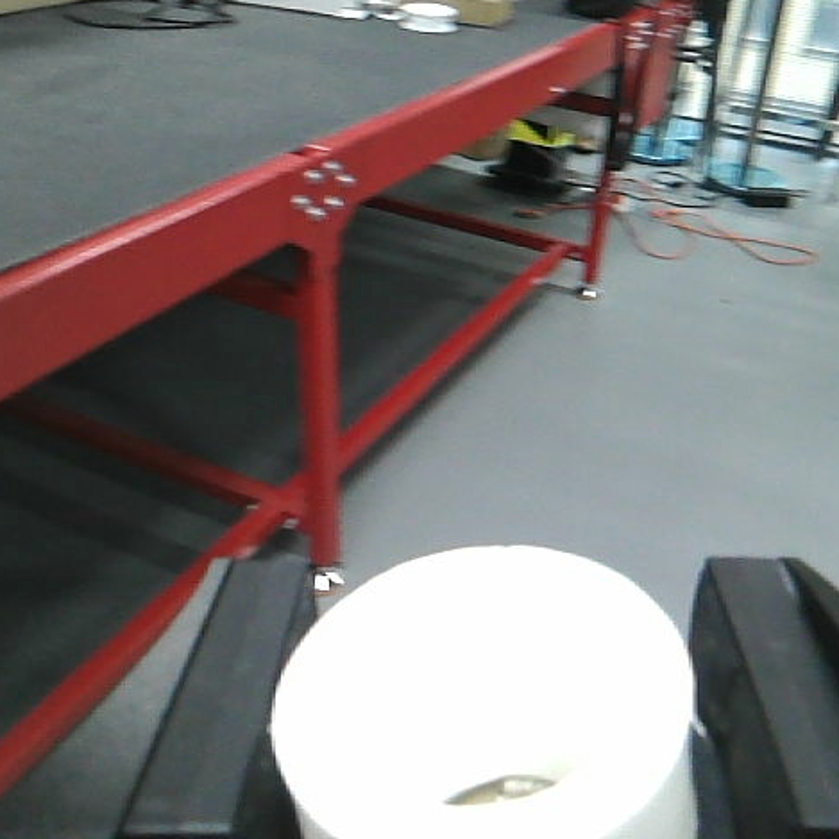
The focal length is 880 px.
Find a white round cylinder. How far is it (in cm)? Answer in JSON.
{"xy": [478, 664], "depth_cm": 11.5}
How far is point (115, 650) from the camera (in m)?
1.27
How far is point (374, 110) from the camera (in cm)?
139.2
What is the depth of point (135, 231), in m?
0.94
